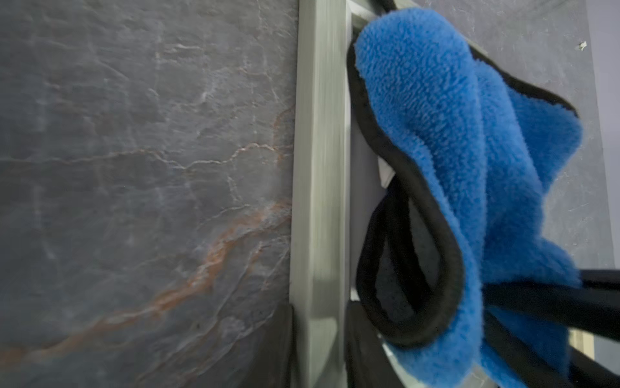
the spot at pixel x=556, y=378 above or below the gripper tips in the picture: below
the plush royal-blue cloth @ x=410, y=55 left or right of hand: right
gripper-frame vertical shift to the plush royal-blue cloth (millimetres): 94 up
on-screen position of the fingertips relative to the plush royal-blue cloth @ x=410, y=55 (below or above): below
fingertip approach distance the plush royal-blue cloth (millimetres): 40
